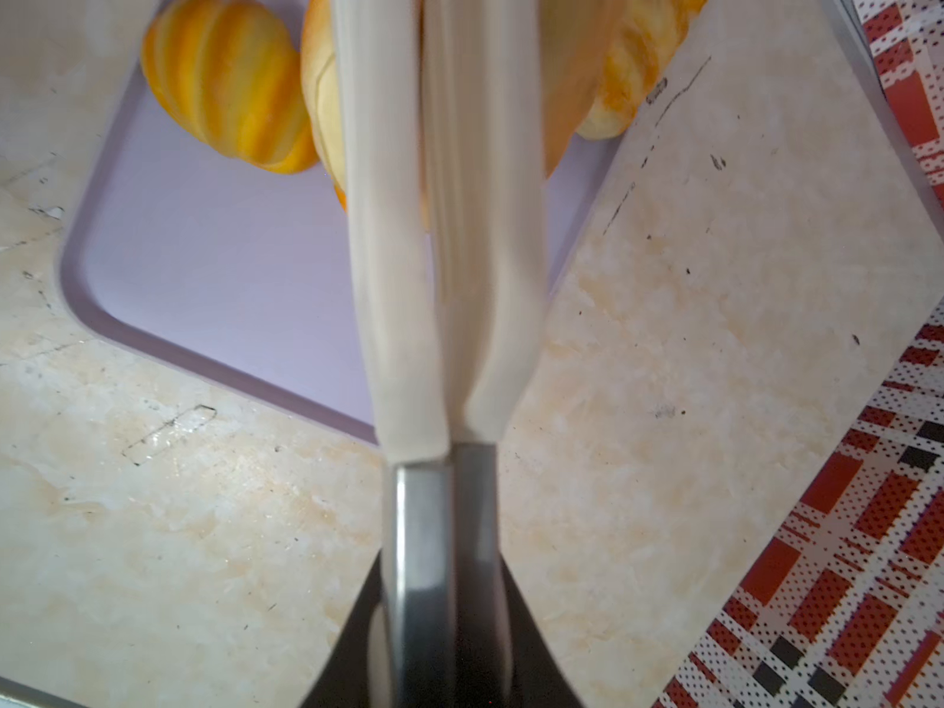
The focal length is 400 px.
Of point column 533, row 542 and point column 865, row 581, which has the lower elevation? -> Point column 533, row 542.
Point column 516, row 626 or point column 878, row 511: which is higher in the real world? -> Point column 516, row 626.
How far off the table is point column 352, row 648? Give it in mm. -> 209 mm.
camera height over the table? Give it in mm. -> 265 mm.
